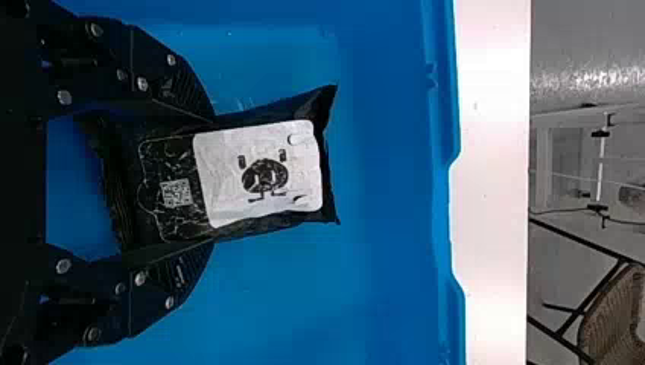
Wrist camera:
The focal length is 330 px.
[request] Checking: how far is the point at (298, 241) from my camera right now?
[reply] 242 mm
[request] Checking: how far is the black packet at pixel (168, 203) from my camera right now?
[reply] 165 mm
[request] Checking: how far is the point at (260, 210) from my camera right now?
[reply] 175 mm
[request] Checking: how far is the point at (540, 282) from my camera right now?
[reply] 1759 mm
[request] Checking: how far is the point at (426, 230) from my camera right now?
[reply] 206 mm
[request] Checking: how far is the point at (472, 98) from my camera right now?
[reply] 297 mm
